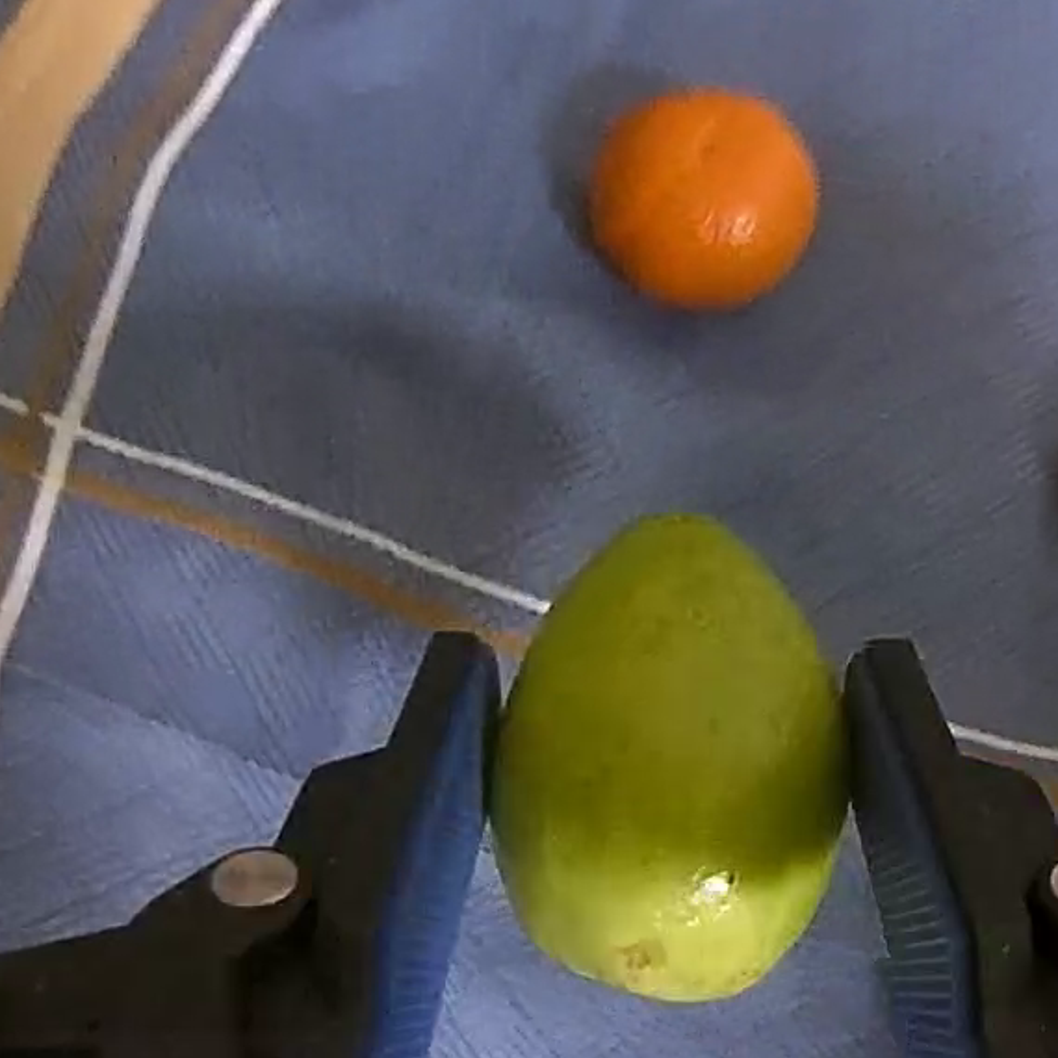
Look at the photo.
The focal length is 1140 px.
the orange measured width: 4 cm
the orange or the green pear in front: The green pear
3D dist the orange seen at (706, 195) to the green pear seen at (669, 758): 10 cm
